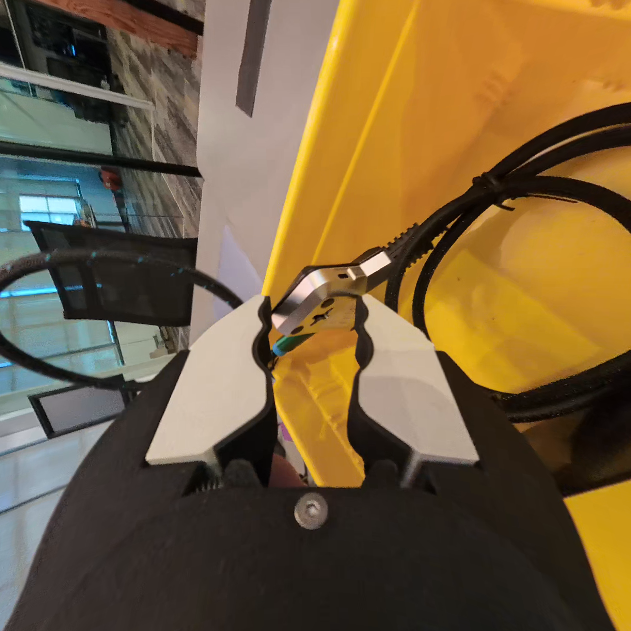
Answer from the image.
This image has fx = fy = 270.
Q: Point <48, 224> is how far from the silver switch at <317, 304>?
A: 982 mm
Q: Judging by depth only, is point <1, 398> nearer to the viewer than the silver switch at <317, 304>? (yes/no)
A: no
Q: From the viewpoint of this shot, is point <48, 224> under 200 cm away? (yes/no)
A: yes
